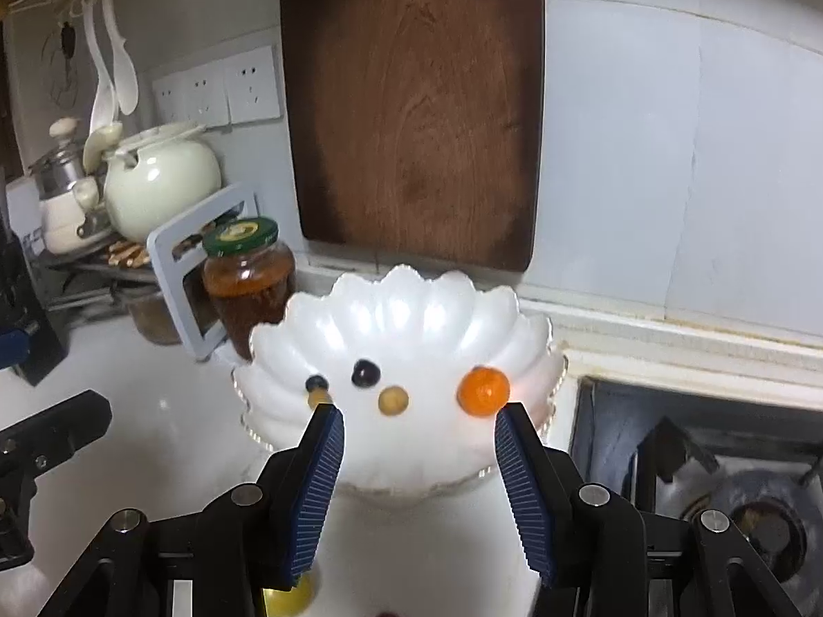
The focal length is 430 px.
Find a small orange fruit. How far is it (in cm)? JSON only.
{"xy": [483, 389], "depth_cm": 35.5}
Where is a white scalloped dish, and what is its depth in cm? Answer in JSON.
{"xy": [422, 330], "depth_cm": 46.7}
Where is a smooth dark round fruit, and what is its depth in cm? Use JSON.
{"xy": [364, 377], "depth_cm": 39.7}
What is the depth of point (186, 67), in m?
0.460
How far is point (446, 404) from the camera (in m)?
0.385
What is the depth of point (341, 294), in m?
0.459
